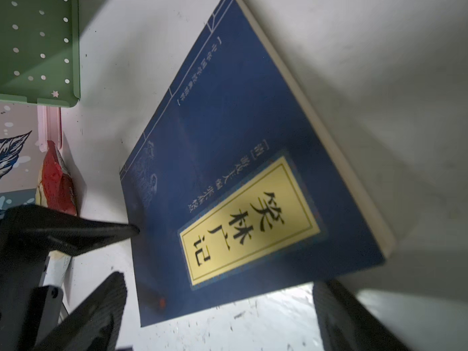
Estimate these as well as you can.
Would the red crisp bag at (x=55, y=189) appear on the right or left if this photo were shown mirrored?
Right

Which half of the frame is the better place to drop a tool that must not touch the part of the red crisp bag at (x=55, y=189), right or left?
Right

